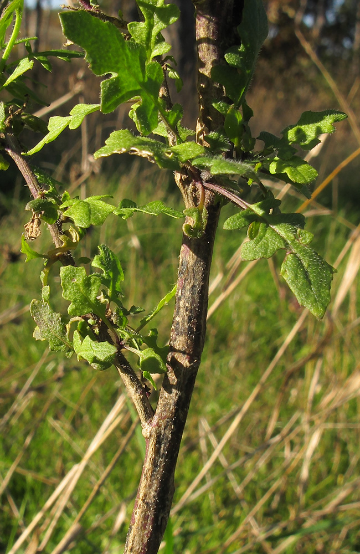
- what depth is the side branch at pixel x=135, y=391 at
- 23.6 centimeters
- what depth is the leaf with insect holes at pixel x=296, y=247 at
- 21.6 centimeters
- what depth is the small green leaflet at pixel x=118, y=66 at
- 20.7 centimeters
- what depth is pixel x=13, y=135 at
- 23.2 centimeters
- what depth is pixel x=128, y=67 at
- 20.8 centimeters
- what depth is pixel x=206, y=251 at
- 23.1 centimeters
